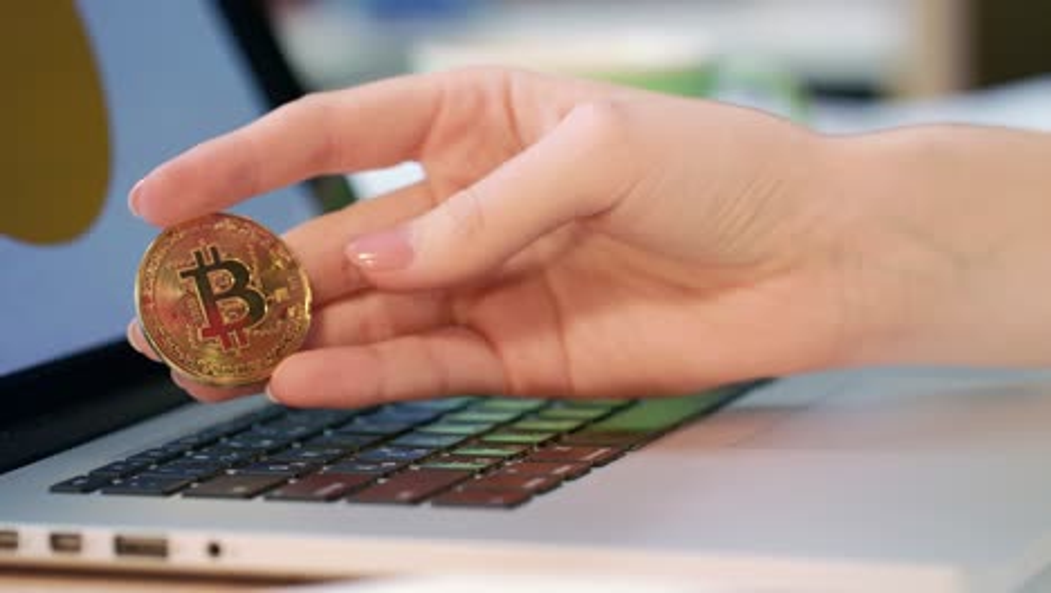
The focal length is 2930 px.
1. Compare the depth of the spot at [138, 1] and the laptop keyboard. Which is farther?
the spot at [138, 1]
2. How far apart, point to point, are the laptop keyboard seen at [396, 450] and the gold bitcoin coin seen at [223, 299] (inches)?
2.1 inches
3. Distance of the spot at [394, 277] from the lens (inches)?
26.7 inches
4. Camera-to-gold bitcoin coin range (inches)?
27.0 inches
5. At what distance from the camera does the spot at [814, 153] appear (inches)?
27.9 inches
6. Tell me the distance between the camera and the spot at [59, 30]. Give it in inches.
29.9 inches
